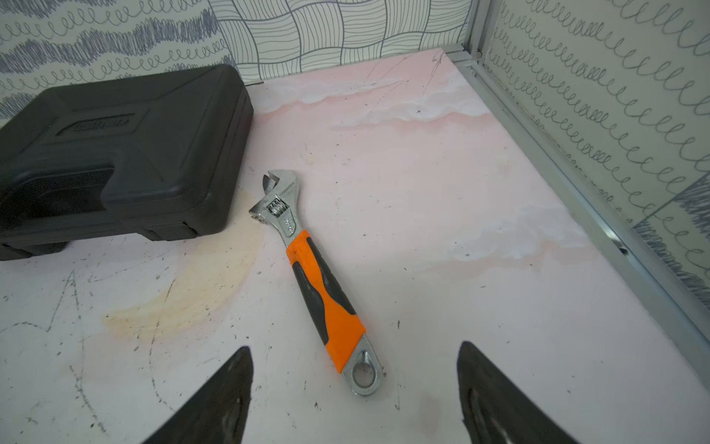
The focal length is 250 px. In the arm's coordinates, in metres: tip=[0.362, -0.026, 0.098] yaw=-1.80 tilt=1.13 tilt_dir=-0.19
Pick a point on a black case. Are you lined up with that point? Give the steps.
Black case: at (115, 147)
Going straight down, the gripper lands at: (362, 385)
Error right in the image ~ -0.205 m
Error up in the image ~ 0.153 m
Image right, in the arm's axes = (cos(yaw), sin(yaw)) = (cos(-1.80), sin(-1.80)) = (-0.227, -0.974)
Image up, in the arm's axes = (-sin(yaw), cos(yaw)) = (0.974, -0.227)
Move = error right * image right + error up * image up = -0.205 * (-0.227, -0.974) + 0.153 * (0.974, -0.227) = (0.196, 0.165) m
Target = tip + move = (0.362, -0.026) + (0.196, 0.165) = (0.558, 0.139) m
Distance to move = sqrt(0.196**2 + 0.165**2) = 0.256 m
Lined up (within 0.02 m)? 0.256 >= 0.02, so no
